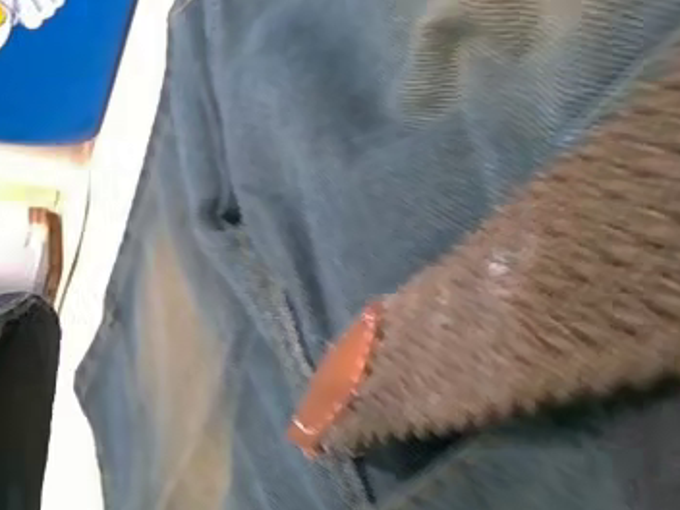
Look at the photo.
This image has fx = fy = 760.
Checking: how far is the strap @ (661,244) from my camera right now? A rough figure will do.
Answer: Close to 3 inches.
Which has the lower depth value, the spot at pixel (522,505) or the spot at pixel (308,364)?
Answer: The spot at pixel (522,505) is closer.
What's the range from the camera to the spot at pixel (290,74)? A rough figure will do.
Answer: The spot at pixel (290,74) sits about 8 inches away.
what is distance between the spot at pixel (308,364) and the strap @ (661,244)
A rough figure will do.
Answer: Looks like 5 inches.
how far away is the spot at pixel (138,226) from the camera in this shot
A rough figure will do.
Answer: 15 inches.
Depth to the spot at pixel (549,487), please. A rough figure will do.
Answer: I'd estimate 4 inches.
Quick one: depth of the spot at pixel (675,2)? A rough figure will do.
Answer: Around 4 inches.
